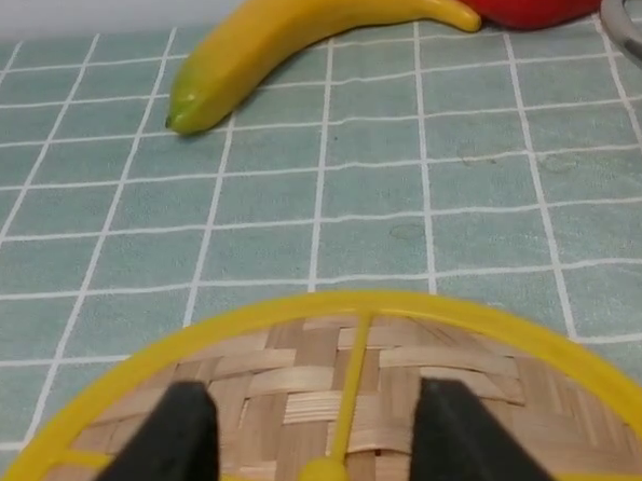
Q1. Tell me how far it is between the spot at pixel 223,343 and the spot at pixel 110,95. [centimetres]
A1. 21.5 centimetres

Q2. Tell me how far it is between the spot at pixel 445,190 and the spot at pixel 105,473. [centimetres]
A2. 33.6 centimetres

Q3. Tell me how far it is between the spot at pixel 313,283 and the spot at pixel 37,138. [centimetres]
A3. 18.7 centimetres

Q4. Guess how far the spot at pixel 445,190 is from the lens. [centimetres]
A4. 41.7 centimetres

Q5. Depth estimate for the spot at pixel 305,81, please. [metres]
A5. 0.500 metres

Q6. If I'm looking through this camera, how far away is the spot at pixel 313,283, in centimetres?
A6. 37.9 centimetres

